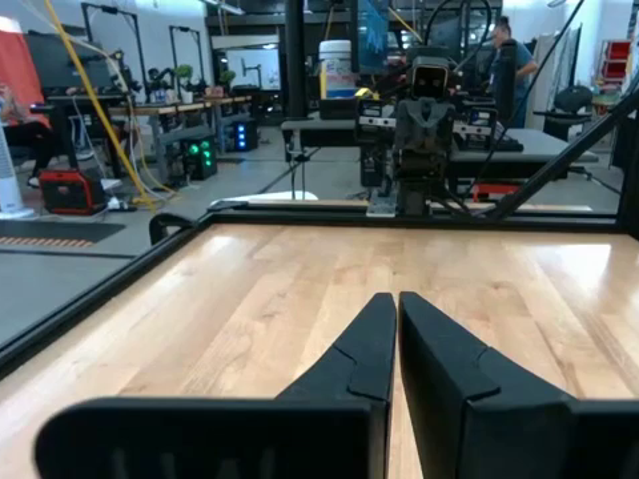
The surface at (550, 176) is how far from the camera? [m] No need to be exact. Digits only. 0.68
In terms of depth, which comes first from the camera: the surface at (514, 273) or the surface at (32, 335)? surface at (32, 335)
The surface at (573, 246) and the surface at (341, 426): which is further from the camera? surface at (573, 246)
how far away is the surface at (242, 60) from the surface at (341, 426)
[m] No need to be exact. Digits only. 5.49
